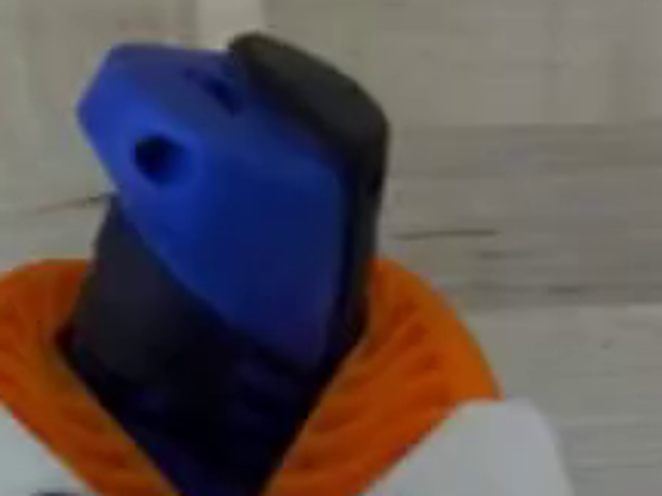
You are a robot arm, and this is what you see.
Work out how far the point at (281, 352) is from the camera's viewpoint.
166 millimeters.
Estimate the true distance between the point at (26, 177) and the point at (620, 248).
It comes to 136 millimeters.
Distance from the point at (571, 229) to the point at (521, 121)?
Estimated: 29 millimeters.
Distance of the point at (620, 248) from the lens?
Depth: 266 millimeters.
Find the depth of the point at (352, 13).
Close to 241 millimeters.
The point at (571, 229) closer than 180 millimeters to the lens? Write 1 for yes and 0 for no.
0
